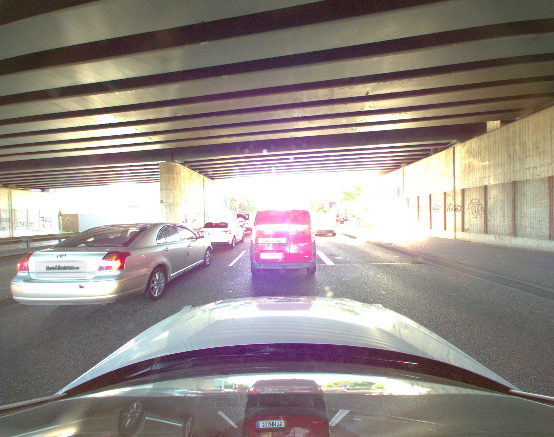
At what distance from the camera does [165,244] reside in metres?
4.23

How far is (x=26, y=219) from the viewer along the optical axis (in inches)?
824

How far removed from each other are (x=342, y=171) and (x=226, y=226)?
1225cm

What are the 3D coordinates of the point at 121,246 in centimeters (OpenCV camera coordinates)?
(-262, 48, 340)

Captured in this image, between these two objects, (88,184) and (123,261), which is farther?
(88,184)

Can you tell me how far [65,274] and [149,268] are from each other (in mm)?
1044

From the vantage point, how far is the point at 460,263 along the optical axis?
19.4 ft

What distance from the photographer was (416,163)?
1304 centimetres

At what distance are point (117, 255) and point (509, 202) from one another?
39.6 feet

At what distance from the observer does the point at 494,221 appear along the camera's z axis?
27.4ft

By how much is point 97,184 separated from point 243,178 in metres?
15.1

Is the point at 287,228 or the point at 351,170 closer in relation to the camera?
the point at 287,228

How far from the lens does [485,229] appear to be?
867 centimetres

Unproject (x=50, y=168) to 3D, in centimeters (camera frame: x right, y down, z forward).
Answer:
(-1639, -343, 1472)

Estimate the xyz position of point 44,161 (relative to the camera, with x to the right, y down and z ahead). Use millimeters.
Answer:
(-16923, -3919, 14831)

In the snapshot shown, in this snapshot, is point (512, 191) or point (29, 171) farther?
point (29, 171)

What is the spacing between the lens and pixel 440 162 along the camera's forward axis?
1108 centimetres

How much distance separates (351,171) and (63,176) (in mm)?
24078

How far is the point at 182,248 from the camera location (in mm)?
4884

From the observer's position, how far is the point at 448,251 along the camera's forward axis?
741 cm

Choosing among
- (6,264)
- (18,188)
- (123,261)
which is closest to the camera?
(123,261)

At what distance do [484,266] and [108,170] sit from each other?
2083 centimetres

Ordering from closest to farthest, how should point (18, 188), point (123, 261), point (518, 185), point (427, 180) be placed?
point (123, 261), point (518, 185), point (427, 180), point (18, 188)
